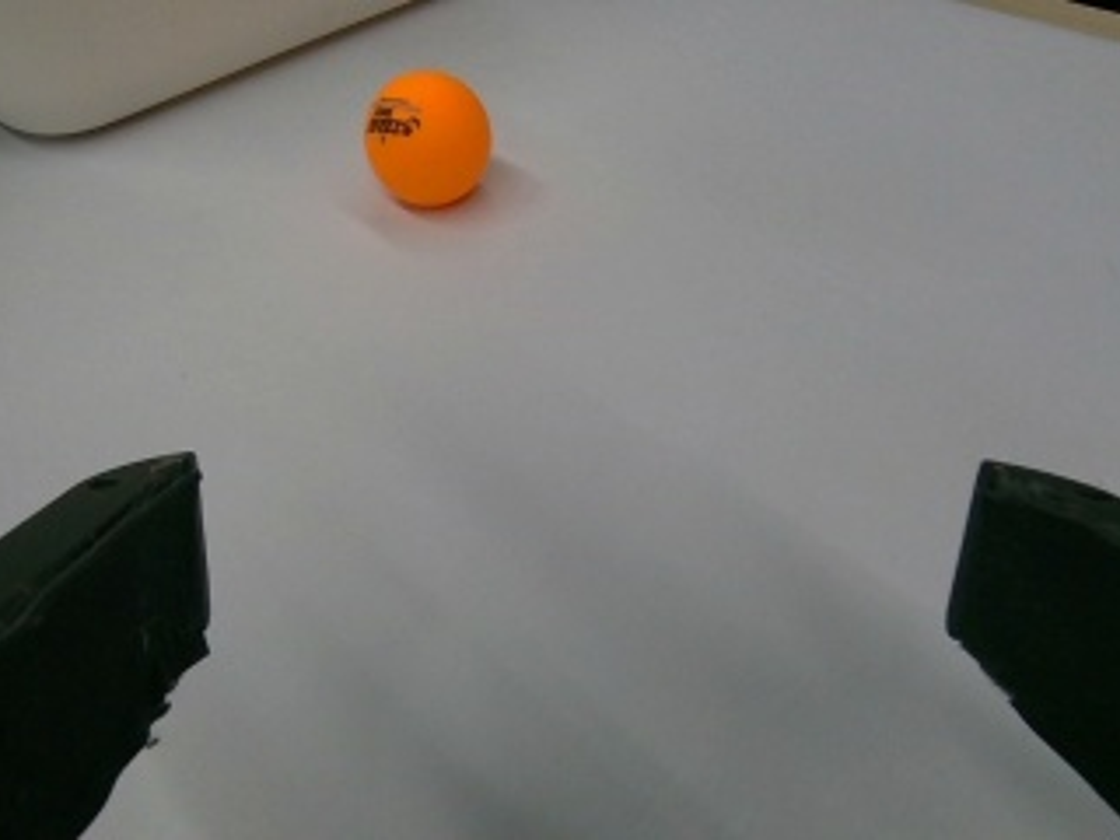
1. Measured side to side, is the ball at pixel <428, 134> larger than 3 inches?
No.
